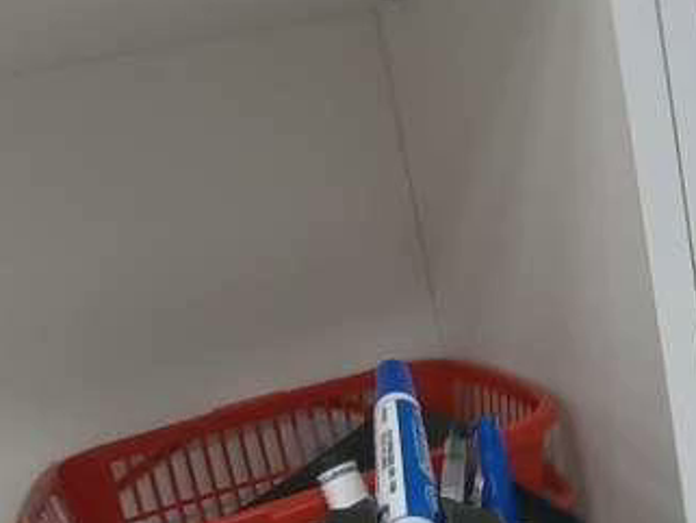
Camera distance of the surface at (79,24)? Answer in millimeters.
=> Approx. 390 mm
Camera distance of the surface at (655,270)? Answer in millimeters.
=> Approx. 308 mm
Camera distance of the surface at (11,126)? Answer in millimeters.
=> Approx. 467 mm
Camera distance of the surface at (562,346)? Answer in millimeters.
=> Approx. 386 mm
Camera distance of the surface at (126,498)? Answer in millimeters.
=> Approx. 476 mm
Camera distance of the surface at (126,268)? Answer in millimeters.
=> Approx. 487 mm
